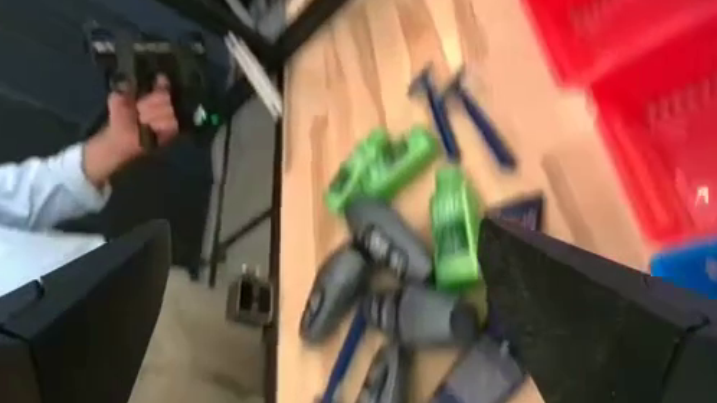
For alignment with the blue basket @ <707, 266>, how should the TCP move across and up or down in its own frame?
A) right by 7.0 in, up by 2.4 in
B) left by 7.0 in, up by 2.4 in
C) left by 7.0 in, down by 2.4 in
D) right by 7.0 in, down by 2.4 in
D
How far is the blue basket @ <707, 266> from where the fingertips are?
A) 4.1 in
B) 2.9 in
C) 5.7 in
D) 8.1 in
D
